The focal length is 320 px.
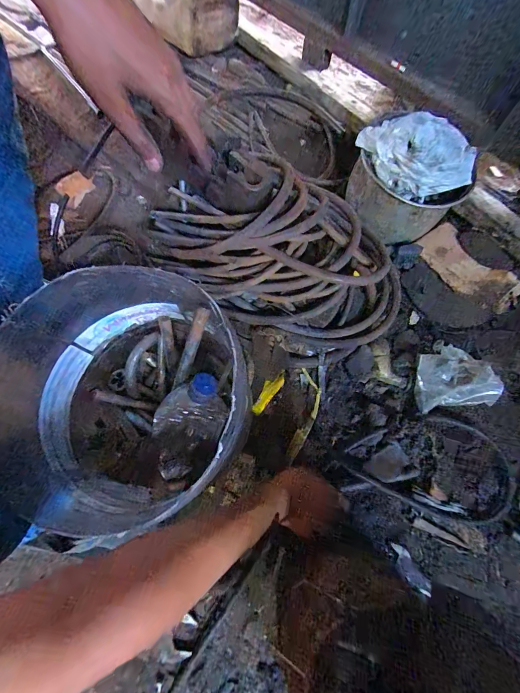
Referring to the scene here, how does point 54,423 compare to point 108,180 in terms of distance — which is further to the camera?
point 108,180

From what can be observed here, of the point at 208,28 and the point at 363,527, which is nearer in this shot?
the point at 363,527

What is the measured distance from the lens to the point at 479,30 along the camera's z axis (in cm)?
55.1

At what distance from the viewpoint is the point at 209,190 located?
1.861 feet

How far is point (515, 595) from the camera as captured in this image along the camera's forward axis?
481 mm

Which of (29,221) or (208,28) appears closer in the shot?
(29,221)

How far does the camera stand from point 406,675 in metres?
0.406

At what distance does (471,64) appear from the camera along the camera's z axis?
0.629m

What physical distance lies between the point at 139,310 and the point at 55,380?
128mm

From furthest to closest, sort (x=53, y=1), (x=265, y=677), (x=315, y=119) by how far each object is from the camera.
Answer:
1. (x=315, y=119)
2. (x=265, y=677)
3. (x=53, y=1)

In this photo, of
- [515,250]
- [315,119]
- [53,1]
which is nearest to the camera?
[53,1]

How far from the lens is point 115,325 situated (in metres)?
0.423

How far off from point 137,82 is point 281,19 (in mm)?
1004

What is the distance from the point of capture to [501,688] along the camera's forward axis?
1.308ft

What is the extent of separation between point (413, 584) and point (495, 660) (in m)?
0.115

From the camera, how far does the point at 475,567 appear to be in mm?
492

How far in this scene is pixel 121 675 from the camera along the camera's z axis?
431 millimetres

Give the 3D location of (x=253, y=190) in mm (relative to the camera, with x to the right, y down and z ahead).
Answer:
(-11, -251, 510)

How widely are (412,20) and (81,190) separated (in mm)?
687

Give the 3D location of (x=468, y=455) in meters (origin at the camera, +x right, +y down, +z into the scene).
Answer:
(0.365, 0.192, 0.554)

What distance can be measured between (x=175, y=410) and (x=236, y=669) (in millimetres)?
365

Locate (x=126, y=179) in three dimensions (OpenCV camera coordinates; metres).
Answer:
(-0.297, -0.373, 0.707)

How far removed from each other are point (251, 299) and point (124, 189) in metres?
0.409
